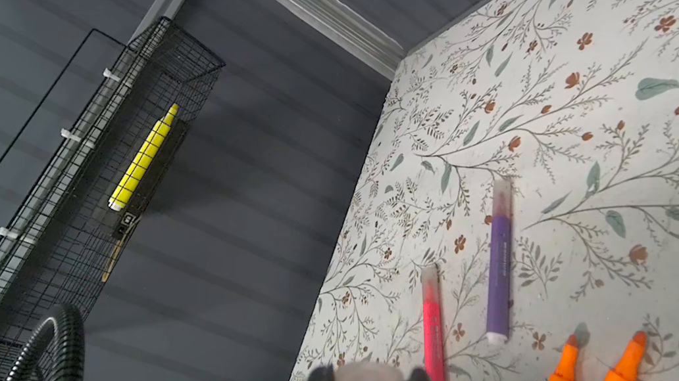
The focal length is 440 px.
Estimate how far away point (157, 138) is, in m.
0.488
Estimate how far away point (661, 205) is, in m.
0.279
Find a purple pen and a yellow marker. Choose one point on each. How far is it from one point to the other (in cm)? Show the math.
Purple pen: at (502, 194), depth ~ 39.6 cm
Yellow marker: at (160, 131), depth ~ 49.1 cm
Offset in the image plane ~ 35.7 cm
Depth offset = 49.1 - 39.6 = 9.5 cm
Total distance = sqrt(offset in the image plane**2 + depth offset**2) = sqrt(35.7**2 + 9.5**2) = 36.9 cm
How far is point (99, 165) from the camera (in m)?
0.586
